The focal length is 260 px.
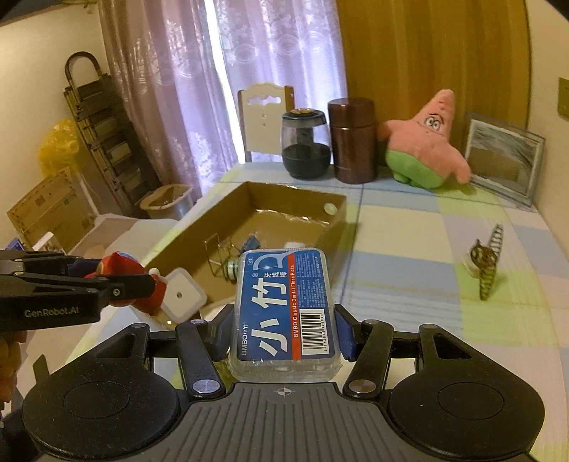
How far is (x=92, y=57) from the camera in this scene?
1336 mm

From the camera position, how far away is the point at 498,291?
298mm

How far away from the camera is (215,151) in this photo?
173.6cm

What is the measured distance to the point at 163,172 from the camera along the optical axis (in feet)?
6.667

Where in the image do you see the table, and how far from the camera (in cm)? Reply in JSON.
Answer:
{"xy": [409, 249], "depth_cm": 40.6}

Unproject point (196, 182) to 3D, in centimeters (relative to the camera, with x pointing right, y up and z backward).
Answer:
(-67.1, 49.6, -195.7)

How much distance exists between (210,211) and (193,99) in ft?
4.825

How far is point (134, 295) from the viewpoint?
16.9 cm

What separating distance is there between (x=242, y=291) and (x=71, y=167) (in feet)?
6.387

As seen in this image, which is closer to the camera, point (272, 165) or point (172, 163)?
point (272, 165)

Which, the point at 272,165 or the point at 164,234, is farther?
the point at 164,234

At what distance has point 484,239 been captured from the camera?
1.268 ft

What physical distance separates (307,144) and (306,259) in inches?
20.84

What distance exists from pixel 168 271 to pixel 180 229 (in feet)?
0.576

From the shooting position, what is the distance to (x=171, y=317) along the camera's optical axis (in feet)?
1.076

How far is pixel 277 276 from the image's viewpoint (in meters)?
0.139

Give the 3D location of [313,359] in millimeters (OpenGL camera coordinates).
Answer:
(13, -48, -105)

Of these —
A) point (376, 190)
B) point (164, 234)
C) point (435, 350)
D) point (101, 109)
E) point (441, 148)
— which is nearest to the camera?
point (435, 350)
